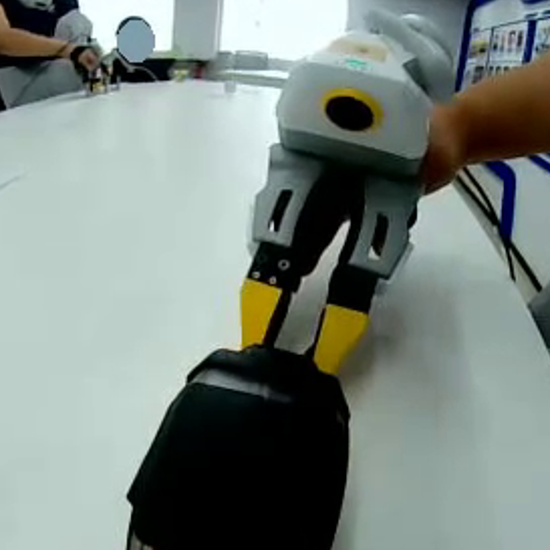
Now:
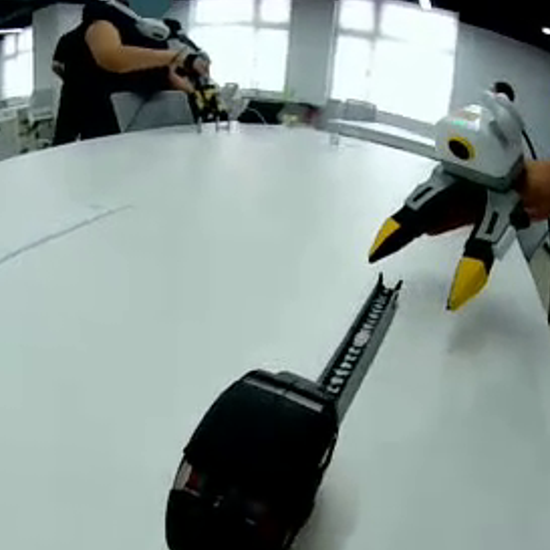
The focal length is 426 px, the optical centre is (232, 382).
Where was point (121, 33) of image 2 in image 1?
[6, 11]
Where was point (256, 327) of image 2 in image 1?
[178, 290]
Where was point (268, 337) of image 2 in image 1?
[194, 300]
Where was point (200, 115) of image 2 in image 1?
[87, 81]
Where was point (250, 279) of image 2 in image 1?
[161, 236]
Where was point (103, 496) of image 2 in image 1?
[32, 543]
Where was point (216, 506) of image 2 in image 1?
out of view
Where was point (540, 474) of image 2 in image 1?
[528, 414]
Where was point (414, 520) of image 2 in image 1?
[412, 497]
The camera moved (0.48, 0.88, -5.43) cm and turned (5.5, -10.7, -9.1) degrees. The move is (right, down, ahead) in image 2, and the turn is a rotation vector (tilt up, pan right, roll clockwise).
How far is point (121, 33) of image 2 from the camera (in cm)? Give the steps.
Match in image 1: (6, 11)
Lens distortion: too large to triangulate
Estimated depth: about 110.7 cm
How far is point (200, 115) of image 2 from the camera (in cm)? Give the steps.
Match in image 1: (87, 81)
Lens distortion: too large to triangulate
Estimated depth: about 138.0 cm
